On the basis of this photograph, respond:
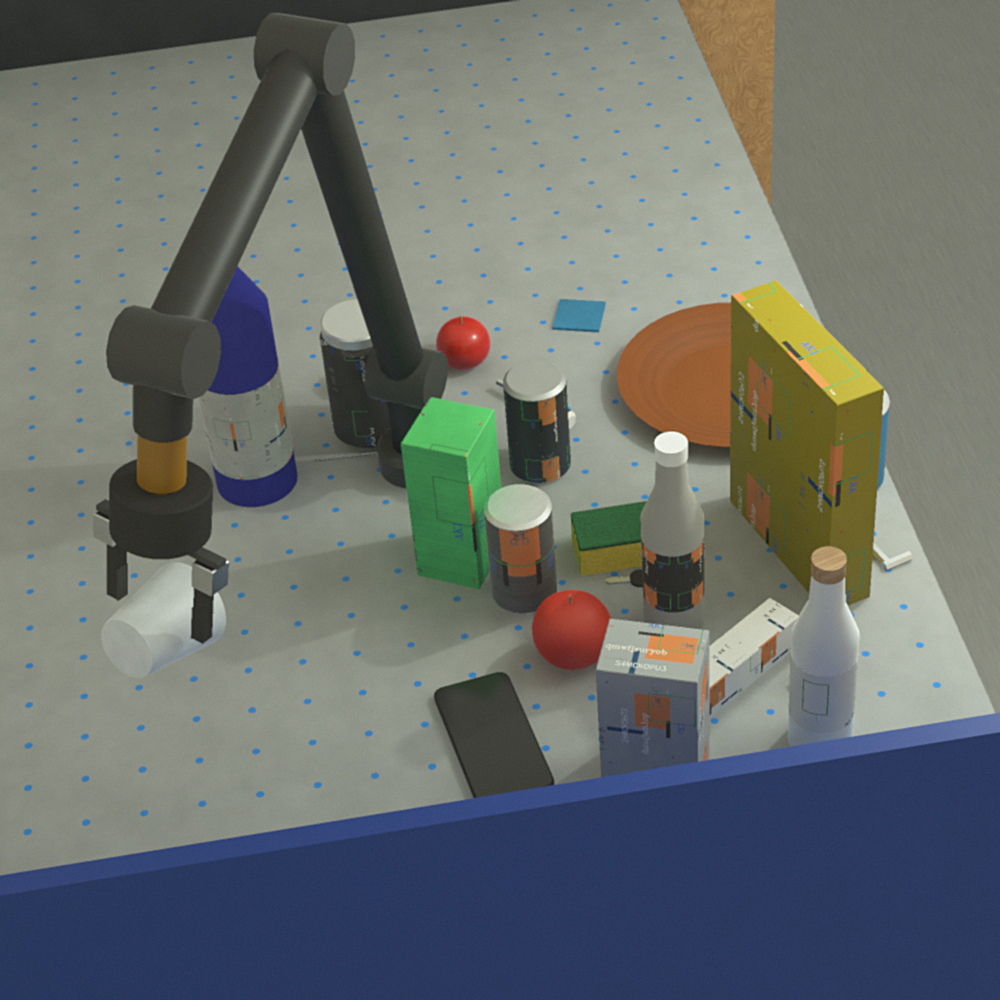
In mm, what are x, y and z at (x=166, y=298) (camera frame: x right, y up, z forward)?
(-264, 159, 1713)

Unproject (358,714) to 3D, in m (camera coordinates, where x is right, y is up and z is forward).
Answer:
(-0.136, -0.206, 2.080)

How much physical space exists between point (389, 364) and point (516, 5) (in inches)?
40.83

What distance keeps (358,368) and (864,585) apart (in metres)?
0.576

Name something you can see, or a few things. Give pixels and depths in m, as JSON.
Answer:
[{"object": "box", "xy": [451, 489], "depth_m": 2.114}]

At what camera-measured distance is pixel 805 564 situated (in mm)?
2144

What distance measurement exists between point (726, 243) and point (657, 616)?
2.188 feet

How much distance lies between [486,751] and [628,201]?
917 mm

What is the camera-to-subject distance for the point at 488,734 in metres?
2.039

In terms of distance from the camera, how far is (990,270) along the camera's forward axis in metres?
3.712

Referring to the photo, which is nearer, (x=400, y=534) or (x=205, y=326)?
(x=205, y=326)

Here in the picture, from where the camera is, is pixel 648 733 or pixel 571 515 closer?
pixel 648 733

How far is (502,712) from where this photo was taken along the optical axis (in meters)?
2.058

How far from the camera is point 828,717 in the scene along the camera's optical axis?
195.6 centimetres

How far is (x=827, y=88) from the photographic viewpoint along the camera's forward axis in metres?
4.176

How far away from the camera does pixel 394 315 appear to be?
2.148 meters

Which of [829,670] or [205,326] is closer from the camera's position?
[205,326]

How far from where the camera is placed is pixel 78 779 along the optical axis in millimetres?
2041
